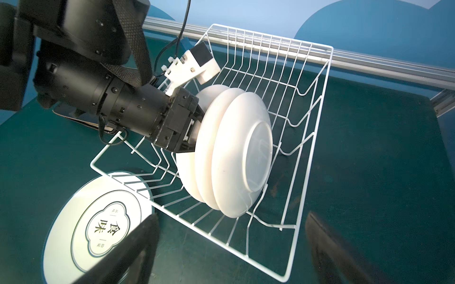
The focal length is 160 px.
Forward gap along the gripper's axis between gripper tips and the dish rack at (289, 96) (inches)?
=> 15.3 in
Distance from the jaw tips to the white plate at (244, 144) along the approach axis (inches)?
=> 5.2 in
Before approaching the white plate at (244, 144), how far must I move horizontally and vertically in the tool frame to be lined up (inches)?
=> Right: 1.0 in and down: 1.3 in
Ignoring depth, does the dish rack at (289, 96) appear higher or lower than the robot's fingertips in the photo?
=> Higher
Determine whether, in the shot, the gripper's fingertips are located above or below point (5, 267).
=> Above
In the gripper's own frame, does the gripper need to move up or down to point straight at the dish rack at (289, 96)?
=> Down
